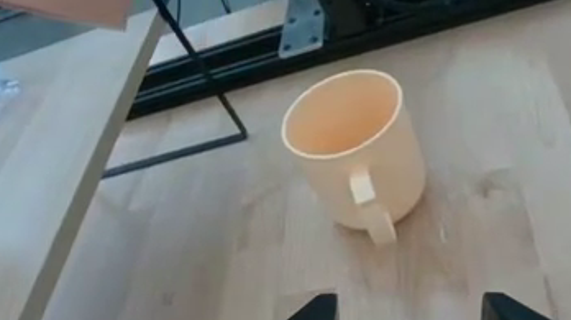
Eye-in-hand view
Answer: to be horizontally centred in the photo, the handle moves left.
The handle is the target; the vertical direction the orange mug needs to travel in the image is down.
